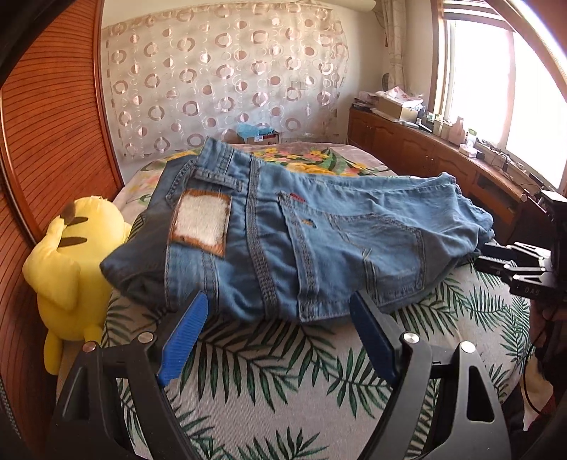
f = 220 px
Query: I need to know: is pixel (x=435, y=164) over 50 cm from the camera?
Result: yes
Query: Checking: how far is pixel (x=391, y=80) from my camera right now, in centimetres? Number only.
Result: 149.0
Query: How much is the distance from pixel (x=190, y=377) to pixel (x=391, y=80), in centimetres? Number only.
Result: 240.4
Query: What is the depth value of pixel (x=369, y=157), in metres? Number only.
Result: 1.337
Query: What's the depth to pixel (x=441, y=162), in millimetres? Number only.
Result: 1161
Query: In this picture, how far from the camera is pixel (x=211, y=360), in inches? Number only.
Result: 6.4
